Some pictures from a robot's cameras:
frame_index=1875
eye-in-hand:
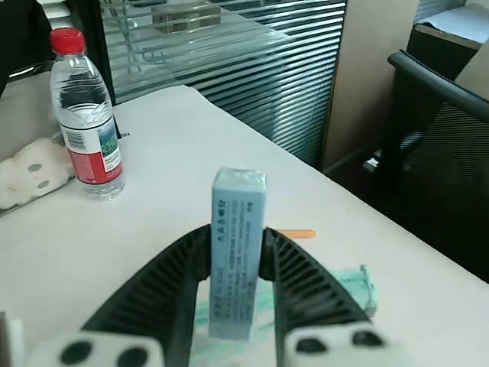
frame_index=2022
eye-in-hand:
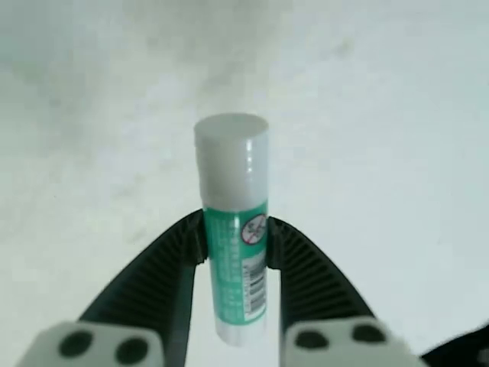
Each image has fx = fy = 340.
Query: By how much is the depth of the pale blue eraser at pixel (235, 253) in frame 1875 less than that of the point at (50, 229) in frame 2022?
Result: 81 mm
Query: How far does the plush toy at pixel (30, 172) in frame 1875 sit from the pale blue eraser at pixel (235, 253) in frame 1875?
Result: about 428 mm
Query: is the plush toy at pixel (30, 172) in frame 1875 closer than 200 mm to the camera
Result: nope
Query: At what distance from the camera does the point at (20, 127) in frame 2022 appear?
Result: about 175 mm
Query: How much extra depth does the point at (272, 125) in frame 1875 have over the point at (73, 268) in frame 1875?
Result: about 771 mm
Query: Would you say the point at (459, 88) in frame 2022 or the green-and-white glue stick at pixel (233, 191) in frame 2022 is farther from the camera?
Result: the point at (459, 88) in frame 2022
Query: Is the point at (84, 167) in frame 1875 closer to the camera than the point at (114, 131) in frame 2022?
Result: nope
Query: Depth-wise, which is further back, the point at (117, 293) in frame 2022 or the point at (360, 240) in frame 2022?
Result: the point at (360, 240) in frame 2022
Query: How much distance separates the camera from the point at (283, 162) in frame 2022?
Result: about 237 mm
